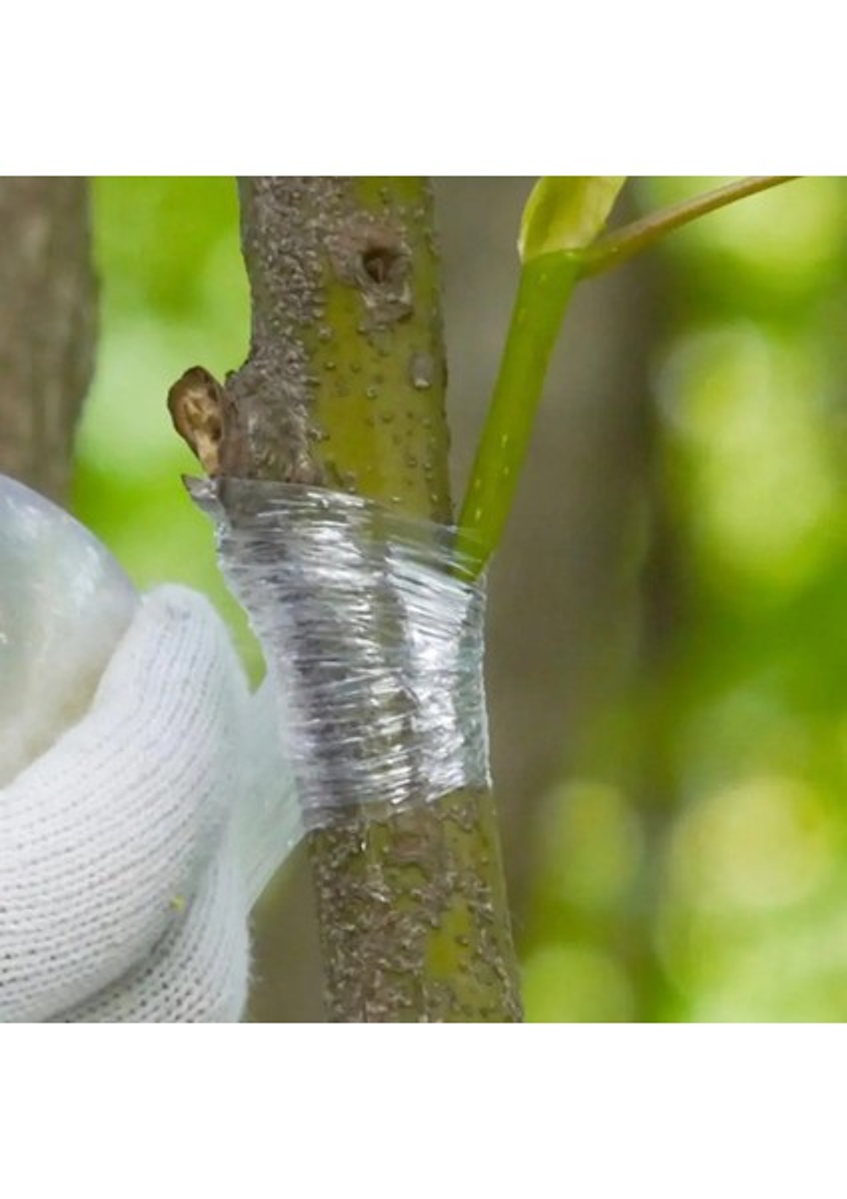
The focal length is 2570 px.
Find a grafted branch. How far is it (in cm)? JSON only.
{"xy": [392, 454], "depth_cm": 39.1}
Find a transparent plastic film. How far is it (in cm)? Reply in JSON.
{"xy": [360, 644], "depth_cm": 40.1}
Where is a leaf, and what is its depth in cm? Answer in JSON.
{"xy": [566, 212], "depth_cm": 41.7}
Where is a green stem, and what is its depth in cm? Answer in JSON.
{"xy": [538, 348], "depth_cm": 41.7}
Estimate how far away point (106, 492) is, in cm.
42.6
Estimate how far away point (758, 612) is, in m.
0.425
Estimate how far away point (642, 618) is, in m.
0.426
